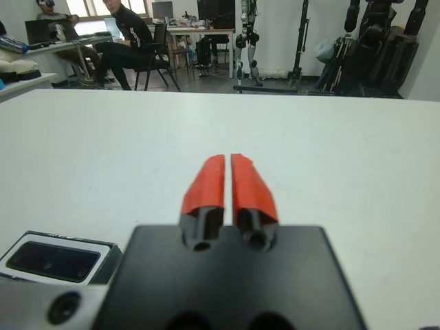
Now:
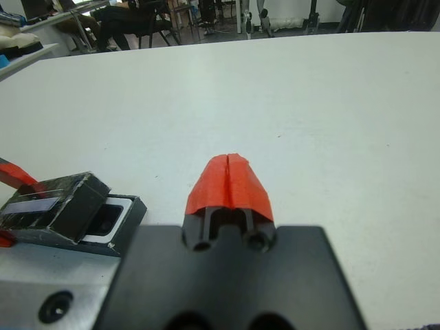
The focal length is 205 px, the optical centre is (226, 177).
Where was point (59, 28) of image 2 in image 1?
[60, 55]
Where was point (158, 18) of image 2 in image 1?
[157, 58]
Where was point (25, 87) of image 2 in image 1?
[18, 116]
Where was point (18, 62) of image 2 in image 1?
[14, 87]
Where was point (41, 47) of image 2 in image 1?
[39, 75]
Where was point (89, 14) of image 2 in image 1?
[91, 46]
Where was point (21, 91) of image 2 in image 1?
[13, 119]
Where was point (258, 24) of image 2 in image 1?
[248, 72]
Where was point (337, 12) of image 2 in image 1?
[318, 67]
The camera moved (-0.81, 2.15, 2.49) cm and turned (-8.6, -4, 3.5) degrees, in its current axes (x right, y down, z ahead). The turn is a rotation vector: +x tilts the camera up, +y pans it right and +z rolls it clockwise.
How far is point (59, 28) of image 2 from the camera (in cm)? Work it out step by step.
Match in image 1: (60, 55)
Lens distortion: too large to triangulate
Depth ≈ 269.8 cm
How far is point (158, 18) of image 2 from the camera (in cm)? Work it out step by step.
Match in image 1: (157, 58)
Lens distortion: small
With the camera's turn undone = (157, 58) rotated by (8.6, 4, -3.5) degrees = (158, 21)
Disparity in y = 21 − 18 = 3 px, too small to triangulate
Depth ≈ 261.2 cm
